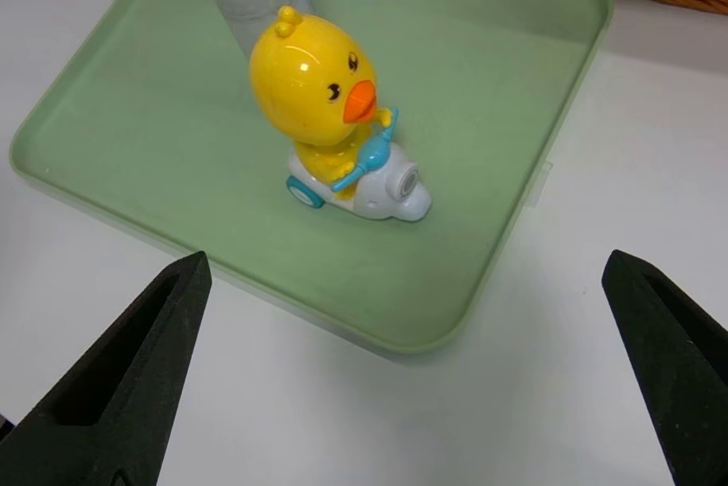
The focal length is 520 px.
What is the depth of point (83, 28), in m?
0.451
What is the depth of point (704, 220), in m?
0.264
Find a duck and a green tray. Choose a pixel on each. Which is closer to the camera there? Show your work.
Duck: at (312, 68), depth ≈ 21.6 cm
Green tray: at (145, 138), depth ≈ 37.9 cm
Comparison: 21.6 < 37.9
Closer to the camera: duck
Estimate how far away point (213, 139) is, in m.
0.362
